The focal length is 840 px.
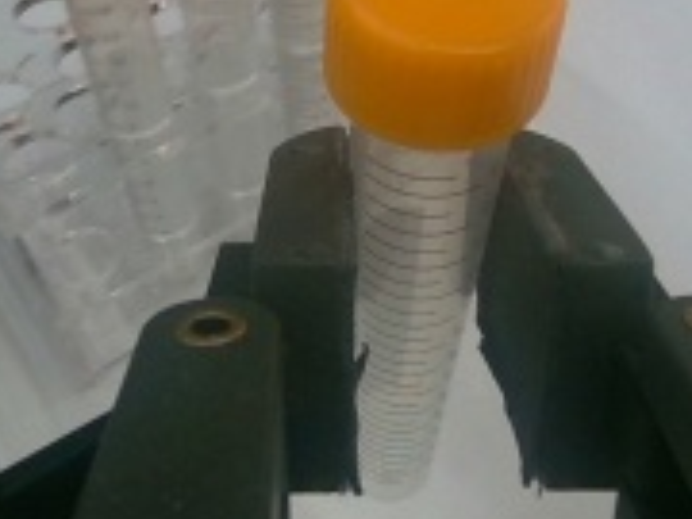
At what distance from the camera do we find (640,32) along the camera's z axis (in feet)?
1.018

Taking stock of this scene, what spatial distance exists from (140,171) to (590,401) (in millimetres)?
139

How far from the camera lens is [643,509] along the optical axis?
0.077 meters

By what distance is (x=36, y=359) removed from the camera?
233 mm

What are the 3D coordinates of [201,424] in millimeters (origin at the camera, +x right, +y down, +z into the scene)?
(-10, 12, 62)

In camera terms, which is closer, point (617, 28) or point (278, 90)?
point (278, 90)

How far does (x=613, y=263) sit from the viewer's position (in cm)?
7.4

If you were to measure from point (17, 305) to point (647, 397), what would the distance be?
209 millimetres

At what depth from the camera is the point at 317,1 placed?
194mm

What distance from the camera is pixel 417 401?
0.347ft

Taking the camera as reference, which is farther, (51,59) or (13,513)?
(51,59)

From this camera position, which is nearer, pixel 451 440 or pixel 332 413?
pixel 332 413

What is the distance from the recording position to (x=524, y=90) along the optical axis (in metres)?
0.063

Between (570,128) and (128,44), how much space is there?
164 millimetres

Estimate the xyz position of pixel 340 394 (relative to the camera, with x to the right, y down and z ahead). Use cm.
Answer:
(-0.1, 1.3, 8.0)

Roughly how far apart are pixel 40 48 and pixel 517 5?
0.174m

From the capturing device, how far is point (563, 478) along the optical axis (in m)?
0.085

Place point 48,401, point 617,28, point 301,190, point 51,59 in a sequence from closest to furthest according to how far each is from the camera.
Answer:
point 301,190, point 51,59, point 48,401, point 617,28

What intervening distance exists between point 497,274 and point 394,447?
4.0cm

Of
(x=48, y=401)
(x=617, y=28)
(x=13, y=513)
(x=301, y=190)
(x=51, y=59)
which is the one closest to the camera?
(x=13, y=513)

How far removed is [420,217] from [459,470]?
147 mm

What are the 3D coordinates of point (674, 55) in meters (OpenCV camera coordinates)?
(0.121, -0.075, 0.302)

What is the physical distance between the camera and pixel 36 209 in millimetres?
179
